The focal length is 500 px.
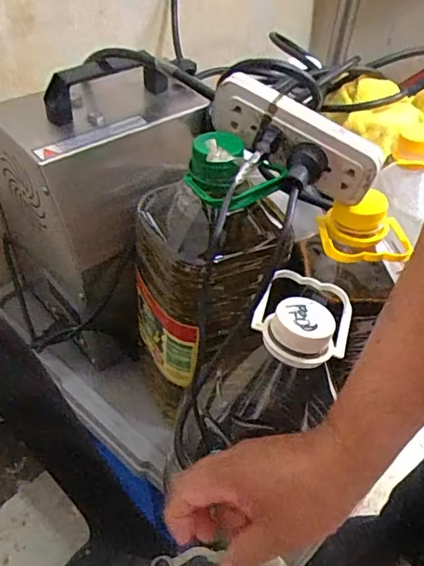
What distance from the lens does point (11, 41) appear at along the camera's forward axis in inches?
23.01

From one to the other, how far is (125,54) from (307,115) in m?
0.19

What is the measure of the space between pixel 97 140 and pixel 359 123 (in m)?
0.32

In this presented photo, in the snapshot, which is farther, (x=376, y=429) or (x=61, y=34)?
(x=61, y=34)

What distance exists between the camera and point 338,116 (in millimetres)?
621

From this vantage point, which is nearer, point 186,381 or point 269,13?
point 186,381

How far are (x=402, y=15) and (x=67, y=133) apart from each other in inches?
43.79

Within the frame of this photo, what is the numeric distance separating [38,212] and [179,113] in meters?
0.18

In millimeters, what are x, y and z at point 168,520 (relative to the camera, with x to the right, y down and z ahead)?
(-30, 165, 343)

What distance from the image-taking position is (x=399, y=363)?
31.7 cm

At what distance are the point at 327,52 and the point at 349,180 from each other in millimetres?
770

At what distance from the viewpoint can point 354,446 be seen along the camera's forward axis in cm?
31.9

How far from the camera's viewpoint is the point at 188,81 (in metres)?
0.47

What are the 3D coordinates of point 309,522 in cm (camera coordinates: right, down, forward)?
(6.4, 15.7, 31.6)

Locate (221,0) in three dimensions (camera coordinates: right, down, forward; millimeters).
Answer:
(18, -479, 884)

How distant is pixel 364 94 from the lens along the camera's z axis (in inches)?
25.13

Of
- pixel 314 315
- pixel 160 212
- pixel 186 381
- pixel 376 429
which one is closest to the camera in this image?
pixel 376 429

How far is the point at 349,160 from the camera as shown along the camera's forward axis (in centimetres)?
42.5

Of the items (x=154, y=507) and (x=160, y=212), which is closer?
(x=160, y=212)

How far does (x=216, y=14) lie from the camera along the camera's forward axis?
0.90m

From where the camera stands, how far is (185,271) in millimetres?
447

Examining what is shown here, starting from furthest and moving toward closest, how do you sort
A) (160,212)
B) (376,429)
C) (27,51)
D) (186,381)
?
(27,51)
(186,381)
(160,212)
(376,429)

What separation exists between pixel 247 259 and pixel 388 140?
0.29m
